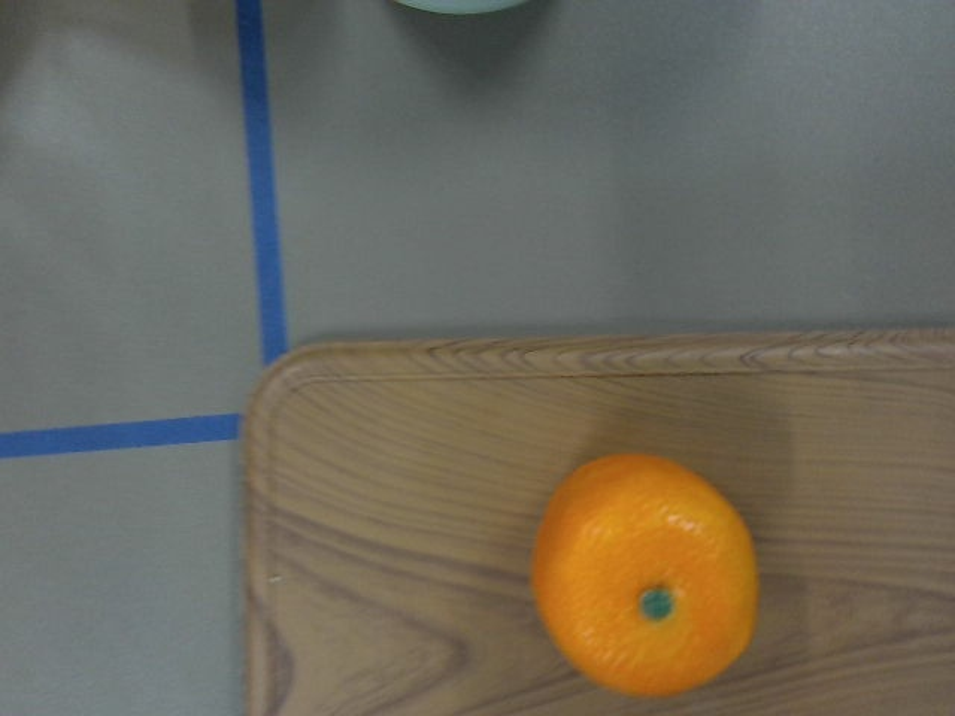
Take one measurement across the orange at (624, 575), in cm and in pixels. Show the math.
Real size: about 6.8 cm
Edge pixels: (533, 575), (757, 575)
Apparent size = 757 - 533 = 224 px
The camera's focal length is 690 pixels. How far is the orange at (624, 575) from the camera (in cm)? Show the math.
Distance from the camera = focal length * real size / apparent size = 690 * 6.8 / 224 = 20.9 cm
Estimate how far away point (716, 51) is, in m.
0.269
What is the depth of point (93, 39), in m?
0.270
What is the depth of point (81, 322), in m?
0.270
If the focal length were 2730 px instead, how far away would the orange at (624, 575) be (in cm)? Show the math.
Distance from the camera = focal length * real size / apparent size = 2730 * 6.8 / 224 = 82.9 cm
